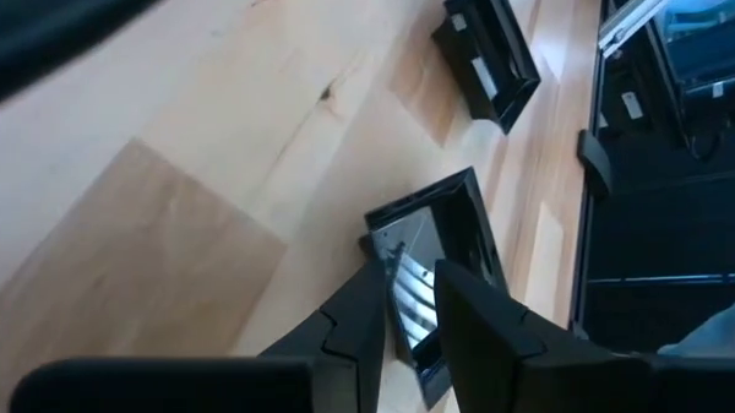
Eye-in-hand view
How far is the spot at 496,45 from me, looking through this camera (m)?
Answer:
0.183
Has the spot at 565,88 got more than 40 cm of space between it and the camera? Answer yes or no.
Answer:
no
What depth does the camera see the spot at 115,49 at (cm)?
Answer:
8.8
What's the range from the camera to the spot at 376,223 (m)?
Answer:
0.123
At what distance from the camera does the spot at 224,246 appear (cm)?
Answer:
9.9
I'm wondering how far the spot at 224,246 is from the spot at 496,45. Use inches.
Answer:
6.0
